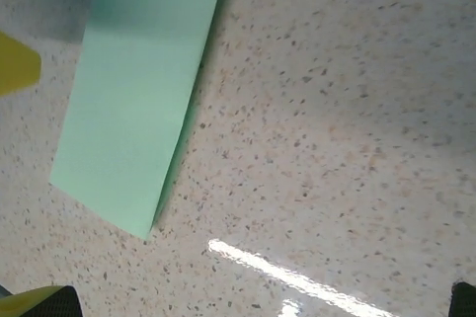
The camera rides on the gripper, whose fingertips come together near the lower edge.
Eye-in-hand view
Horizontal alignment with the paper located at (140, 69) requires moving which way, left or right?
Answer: Left.
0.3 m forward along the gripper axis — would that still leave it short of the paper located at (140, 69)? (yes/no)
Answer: No.
